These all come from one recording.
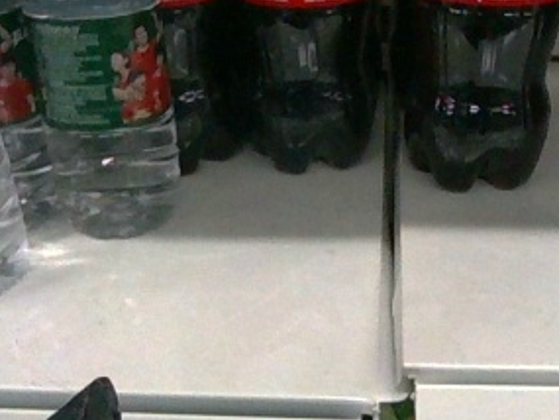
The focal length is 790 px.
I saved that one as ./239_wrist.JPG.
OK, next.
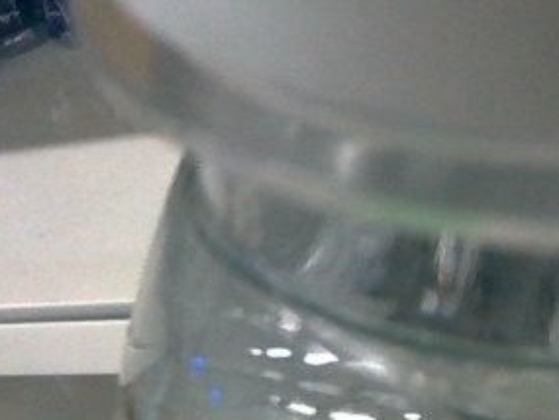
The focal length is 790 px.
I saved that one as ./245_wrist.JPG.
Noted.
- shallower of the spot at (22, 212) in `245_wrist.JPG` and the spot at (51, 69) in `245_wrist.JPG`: the spot at (22, 212) in `245_wrist.JPG`
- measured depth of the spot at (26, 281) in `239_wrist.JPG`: 385 mm
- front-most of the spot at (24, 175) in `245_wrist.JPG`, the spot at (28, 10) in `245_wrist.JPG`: the spot at (24, 175) in `245_wrist.JPG`
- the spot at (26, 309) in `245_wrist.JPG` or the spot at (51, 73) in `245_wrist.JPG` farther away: the spot at (51, 73) in `245_wrist.JPG`
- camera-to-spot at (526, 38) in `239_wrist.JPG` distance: 379 mm
